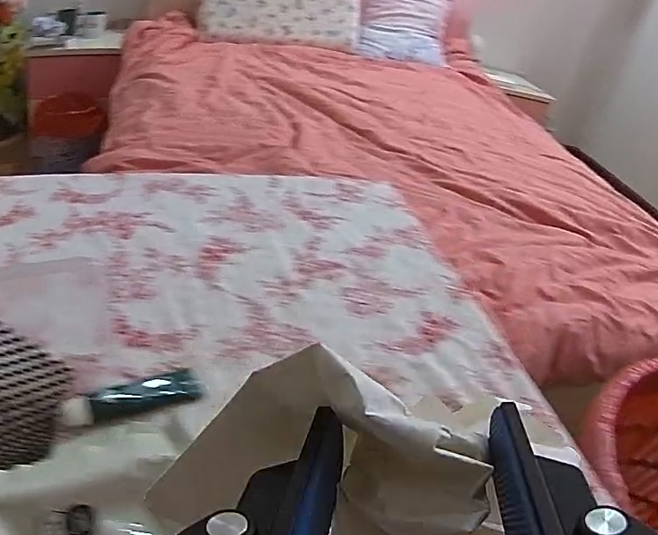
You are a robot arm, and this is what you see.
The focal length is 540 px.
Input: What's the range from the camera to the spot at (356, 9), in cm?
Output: Maybe 213.1 cm.
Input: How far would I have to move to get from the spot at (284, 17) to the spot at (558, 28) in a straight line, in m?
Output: Approximately 1.661 m.
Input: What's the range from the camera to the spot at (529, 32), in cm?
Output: Somewhere near 267.6 cm.
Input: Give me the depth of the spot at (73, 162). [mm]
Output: The camera is 1891 mm from the spot at (73, 162).
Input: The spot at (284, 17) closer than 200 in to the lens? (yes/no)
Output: yes
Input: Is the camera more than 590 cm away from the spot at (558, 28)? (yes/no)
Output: no
